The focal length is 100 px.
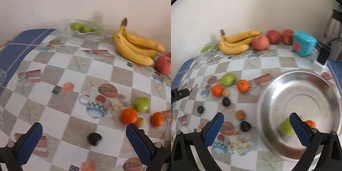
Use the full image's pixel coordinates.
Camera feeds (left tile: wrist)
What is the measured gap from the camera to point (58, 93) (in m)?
0.254

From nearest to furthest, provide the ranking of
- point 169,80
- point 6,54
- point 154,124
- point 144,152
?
1. point 144,152
2. point 154,124
3. point 169,80
4. point 6,54

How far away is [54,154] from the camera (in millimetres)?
173

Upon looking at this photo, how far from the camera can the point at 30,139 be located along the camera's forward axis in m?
0.072

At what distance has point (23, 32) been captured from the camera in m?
0.485

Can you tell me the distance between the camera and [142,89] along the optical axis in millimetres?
260

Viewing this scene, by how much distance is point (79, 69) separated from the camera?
0.967ft

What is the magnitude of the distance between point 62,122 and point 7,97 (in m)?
0.199

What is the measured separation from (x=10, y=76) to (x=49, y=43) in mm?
206

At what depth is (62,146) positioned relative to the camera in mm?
184

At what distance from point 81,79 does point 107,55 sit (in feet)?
0.444

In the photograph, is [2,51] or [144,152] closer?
[144,152]

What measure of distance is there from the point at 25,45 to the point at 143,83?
514 millimetres

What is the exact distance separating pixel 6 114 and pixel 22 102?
0.069 meters

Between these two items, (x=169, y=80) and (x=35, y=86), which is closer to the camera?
(x=35, y=86)

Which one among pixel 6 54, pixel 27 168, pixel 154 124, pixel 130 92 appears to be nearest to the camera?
pixel 27 168

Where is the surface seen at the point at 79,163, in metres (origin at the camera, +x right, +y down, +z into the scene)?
(-0.012, 0.163, 0.163)

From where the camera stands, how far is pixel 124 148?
180mm

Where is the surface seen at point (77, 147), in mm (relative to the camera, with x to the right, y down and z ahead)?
(-17, 131, 184)

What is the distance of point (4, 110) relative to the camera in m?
0.220

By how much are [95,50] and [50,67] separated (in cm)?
16.8

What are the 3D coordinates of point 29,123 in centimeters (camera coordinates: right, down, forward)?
(-13.9, 9.0, 20.8)

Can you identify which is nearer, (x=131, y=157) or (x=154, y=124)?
(x=131, y=157)
